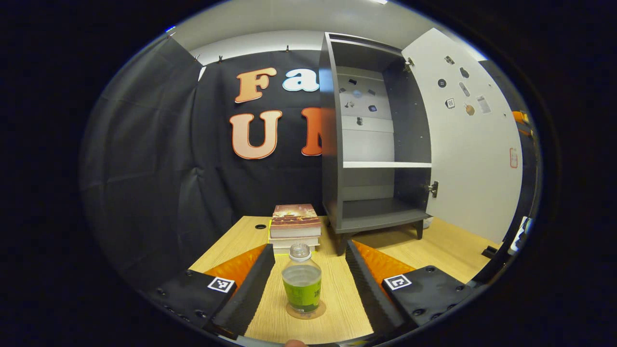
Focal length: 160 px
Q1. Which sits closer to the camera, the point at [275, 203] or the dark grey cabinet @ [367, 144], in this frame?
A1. dark grey cabinet @ [367, 144]

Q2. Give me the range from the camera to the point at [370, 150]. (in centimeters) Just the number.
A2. 66.8

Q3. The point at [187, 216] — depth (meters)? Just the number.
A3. 0.628

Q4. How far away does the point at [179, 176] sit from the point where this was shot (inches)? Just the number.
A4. 24.3

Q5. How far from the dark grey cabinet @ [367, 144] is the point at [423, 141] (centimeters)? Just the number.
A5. 27.1

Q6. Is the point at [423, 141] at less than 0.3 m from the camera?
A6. No

